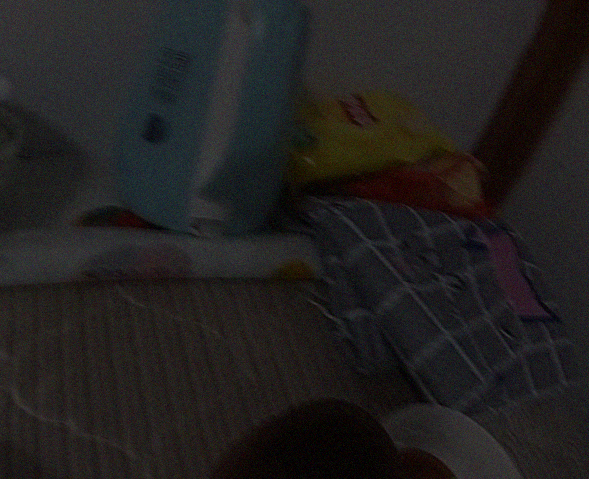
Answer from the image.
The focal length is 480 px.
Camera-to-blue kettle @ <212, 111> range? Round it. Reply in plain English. Close to 0.33 metres.
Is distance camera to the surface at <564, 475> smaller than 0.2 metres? No.
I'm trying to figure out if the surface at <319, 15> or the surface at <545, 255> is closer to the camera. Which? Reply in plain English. That's the surface at <319, 15>.
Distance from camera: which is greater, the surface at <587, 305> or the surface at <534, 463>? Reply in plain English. Farther: the surface at <587, 305>
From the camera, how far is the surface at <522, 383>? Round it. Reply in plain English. The depth is 0.40 metres.
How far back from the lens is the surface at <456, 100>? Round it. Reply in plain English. Somewhere near 0.61 metres.
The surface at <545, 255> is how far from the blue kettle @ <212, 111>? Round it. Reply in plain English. Around 0.50 metres, point to point.
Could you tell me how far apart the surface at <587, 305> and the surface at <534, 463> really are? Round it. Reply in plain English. approx 0.29 metres
